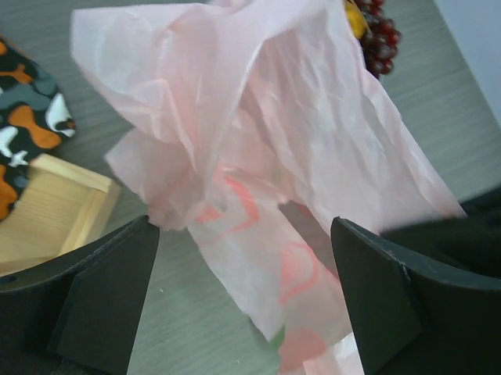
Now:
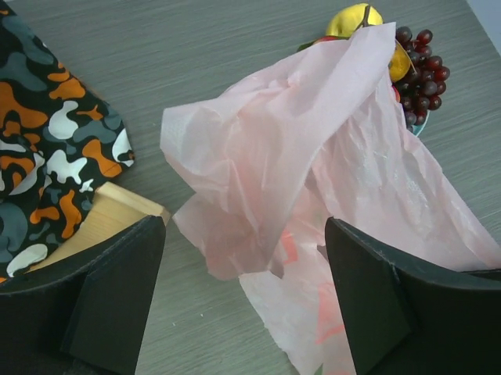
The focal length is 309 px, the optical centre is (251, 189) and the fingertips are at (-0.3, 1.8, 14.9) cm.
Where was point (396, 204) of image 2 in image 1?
[352, 152]
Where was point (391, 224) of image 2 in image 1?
[347, 175]
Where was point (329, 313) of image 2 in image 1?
[291, 274]
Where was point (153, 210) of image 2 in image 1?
[101, 183]
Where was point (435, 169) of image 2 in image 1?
[394, 116]
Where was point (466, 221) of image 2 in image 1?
[423, 169]
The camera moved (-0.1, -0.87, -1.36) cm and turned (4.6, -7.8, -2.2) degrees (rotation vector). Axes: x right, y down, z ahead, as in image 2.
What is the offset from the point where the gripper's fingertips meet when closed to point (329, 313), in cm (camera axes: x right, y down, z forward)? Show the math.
Same point in image 1: (291, 274)
Lens distortion: small
Corrected for the turn = (291, 274) rotated by (-4.6, 7.8, 2.2) degrees = (332, 307)
Shift in y = 307 - 313 = -6 px, too small to triangulate
Depth ~ 28.4 cm
Right of the camera ~ 7.3 cm
Down from the camera ~ 11.6 cm
Offset = (right, down, depth) - fingertips = (7.3, 11.6, 28.4) - (-0.3, 1.8, 14.9) = (7.6, 9.8, 13.5) cm
Is that point where the fingertips would close? no
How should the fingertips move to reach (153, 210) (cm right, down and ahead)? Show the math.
Same point in image 1: (101, 183)
Lens distortion: small
Corrected for the turn = (101, 183) rotated by (-4.6, 7.8, 2.2) degrees = (150, 203)
Shift in y = 203 - 210 = -7 px, too small to triangulate
Depth ~ 35.1 cm
Right of the camera = (x - centre x) * depth / focal length = (153 - 251) * 35.1 / 309 = -11.1 cm
Down from the camera = (y - centre y) * depth / focal length = (210 - 189) * 35.1 / 309 = 2.4 cm
Offset = (right, down, depth) - fingertips = (-11.1, 2.4, 35.1) - (-0.3, 1.8, 14.9) = (-10.8, 0.6, 20.2) cm
Is that point where the fingertips would close? no
